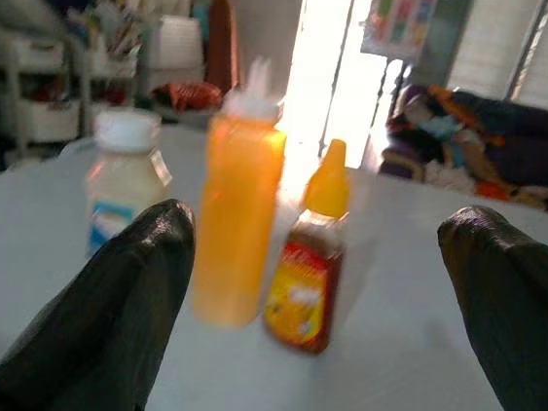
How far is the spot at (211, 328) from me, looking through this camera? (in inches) 11.8
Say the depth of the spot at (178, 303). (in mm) 90
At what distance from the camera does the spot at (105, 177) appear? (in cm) 26.2
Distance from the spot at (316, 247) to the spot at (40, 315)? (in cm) 19.9
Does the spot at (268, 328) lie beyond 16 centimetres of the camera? yep
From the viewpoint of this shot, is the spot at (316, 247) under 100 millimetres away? nope
